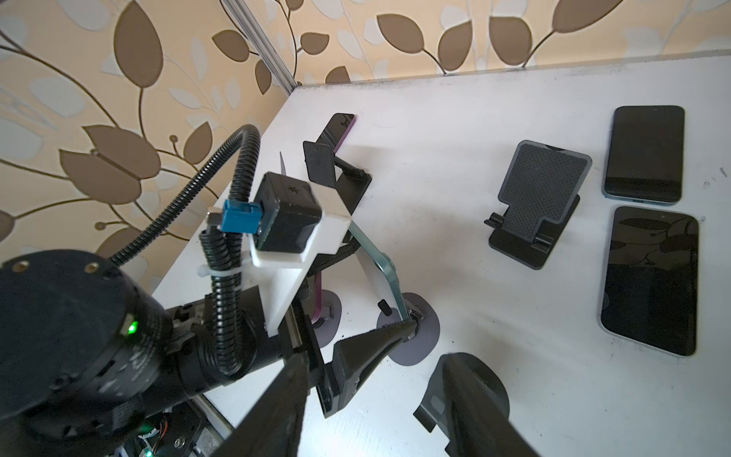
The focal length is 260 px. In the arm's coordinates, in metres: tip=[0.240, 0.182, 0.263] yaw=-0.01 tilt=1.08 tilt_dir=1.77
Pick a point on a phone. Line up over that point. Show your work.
Phone: pixel (643, 176)
Spot straight below the gripper: (455, 393)
Error right in the image ≈ 0.267 m
Error up in the image ≈ 0.215 m
Image right, in the arm's axes = (cos(yaw), sin(yaw)) = (cos(-0.01), sin(-0.01)) = (1.000, -0.010)
Image up, in the arm's axes = (-sin(yaw), cos(yaw)) = (0.010, 1.000)
Move = error right × image right + error up × image up = 0.267 × (1.000, -0.010) + 0.215 × (0.010, 1.000) = (0.269, 0.212) m
Goal = tip + move = (0.240, 0.182) + (0.269, 0.212) = (0.509, 0.394) m
Distance to move = √(0.269² + 0.212²) = 0.342 m
Lined up already (within 0.02 m)? 0.342 ≥ 0.02, so no
